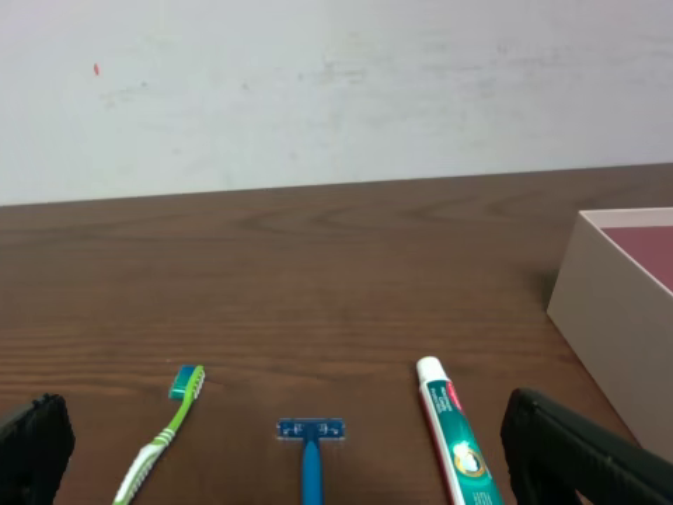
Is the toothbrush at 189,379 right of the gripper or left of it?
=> Left, that's it.
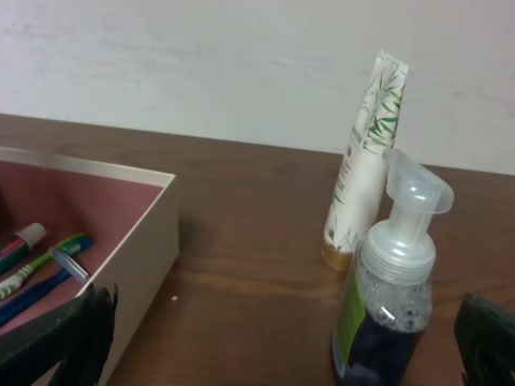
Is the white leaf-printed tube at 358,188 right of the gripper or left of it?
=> Right, that's it.
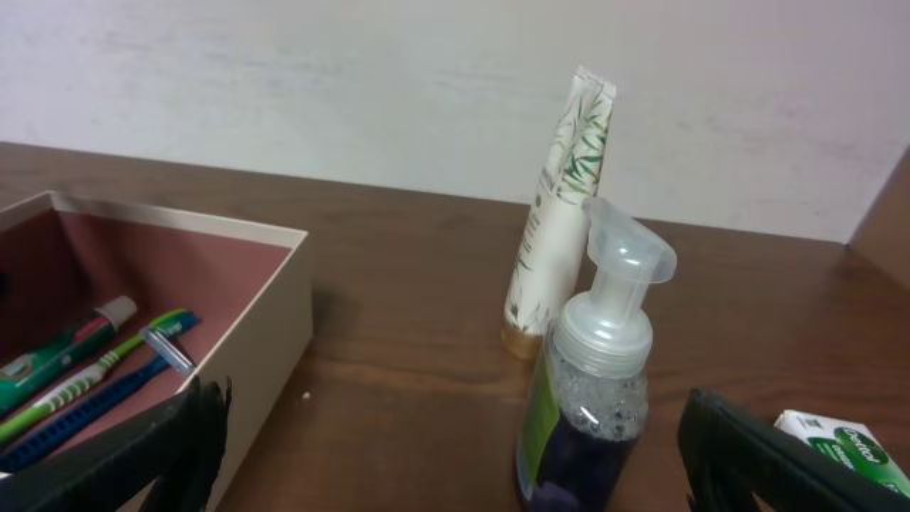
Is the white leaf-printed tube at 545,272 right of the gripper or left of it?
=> Right, that's it.
